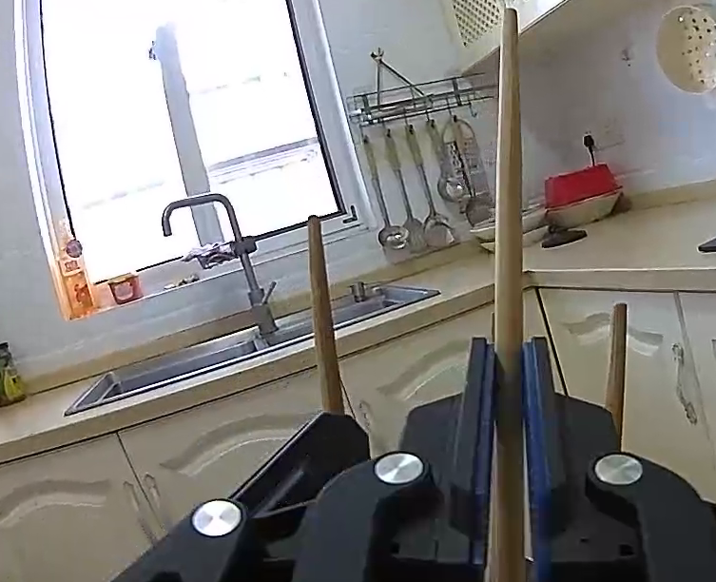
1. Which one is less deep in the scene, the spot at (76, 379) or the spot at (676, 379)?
spot at (676, 379)
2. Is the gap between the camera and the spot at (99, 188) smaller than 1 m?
no
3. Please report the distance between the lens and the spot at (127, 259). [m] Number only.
1.55
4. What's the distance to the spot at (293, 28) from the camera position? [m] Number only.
1.60
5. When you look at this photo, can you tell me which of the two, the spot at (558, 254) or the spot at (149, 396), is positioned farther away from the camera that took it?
spot at (558, 254)
